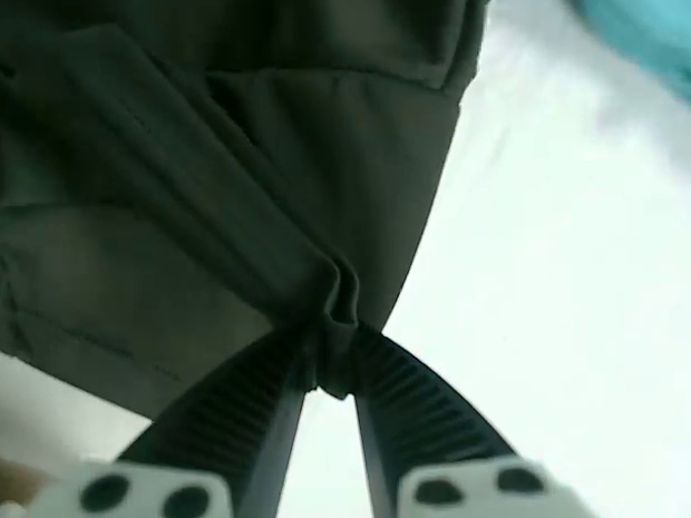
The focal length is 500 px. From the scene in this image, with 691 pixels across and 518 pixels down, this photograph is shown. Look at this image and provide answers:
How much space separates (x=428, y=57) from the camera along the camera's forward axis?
0.17 metres

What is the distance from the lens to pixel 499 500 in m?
0.07

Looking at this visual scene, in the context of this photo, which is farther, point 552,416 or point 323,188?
point 552,416

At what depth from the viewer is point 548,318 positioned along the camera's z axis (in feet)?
0.68

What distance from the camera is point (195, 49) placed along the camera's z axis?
0.538 ft

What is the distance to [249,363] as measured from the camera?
111 millimetres

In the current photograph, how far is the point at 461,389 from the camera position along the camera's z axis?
0.21m

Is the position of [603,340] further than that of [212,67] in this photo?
Yes

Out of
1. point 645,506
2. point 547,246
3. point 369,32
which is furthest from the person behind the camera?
point 645,506

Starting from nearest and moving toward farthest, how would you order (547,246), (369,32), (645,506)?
1. (369,32)
2. (547,246)
3. (645,506)

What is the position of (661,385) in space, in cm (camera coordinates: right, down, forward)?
(14.4, 5.8, 22.6)

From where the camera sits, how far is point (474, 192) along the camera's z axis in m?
0.19

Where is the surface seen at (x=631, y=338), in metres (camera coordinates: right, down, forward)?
(0.124, 0.034, 0.217)

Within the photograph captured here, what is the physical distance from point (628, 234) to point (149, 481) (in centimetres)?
19.7

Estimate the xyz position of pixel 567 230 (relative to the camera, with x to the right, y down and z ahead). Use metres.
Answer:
(0.089, -0.012, 0.199)

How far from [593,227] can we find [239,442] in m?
0.17

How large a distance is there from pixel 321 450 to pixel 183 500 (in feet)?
0.49

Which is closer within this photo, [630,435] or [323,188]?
[323,188]

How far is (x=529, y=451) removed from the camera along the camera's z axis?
22.6 cm

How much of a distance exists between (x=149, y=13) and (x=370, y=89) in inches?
2.87

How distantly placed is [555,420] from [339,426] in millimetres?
97

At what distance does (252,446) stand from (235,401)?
13 millimetres

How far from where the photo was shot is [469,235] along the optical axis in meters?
0.19
